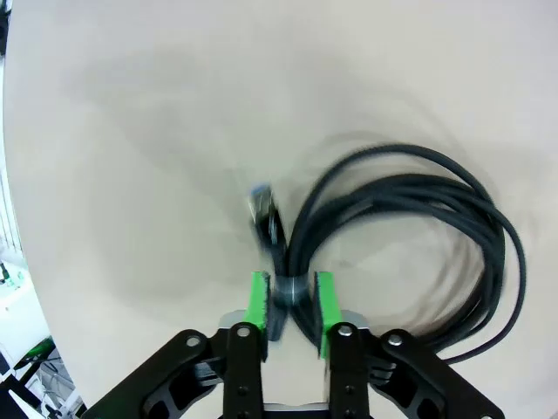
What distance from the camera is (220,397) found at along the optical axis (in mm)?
248

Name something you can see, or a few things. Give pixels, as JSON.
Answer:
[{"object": "coiled cable", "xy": [411, 236]}]

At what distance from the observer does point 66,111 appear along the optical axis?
0.533 ft

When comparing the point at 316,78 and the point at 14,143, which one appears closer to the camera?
the point at 316,78

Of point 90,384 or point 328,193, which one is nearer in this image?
point 328,193

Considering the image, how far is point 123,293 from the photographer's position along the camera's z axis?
21.6 cm

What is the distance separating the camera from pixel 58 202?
0.194 meters

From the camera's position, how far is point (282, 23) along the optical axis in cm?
12.3

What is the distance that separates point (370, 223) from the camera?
15.4cm

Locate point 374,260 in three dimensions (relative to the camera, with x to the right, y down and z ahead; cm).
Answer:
(5.1, 2.3, 16.2)

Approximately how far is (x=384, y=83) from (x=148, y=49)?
11.9 centimetres

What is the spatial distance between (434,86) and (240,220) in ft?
0.390

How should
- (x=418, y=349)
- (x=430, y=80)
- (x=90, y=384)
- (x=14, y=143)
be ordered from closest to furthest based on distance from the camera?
(x=418, y=349)
(x=430, y=80)
(x=14, y=143)
(x=90, y=384)

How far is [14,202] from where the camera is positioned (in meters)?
0.209

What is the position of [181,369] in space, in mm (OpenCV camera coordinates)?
(-31, 48, 87)

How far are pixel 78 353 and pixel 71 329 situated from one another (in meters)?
0.044

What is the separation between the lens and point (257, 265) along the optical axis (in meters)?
0.179

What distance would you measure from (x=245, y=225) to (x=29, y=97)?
18.8 centimetres
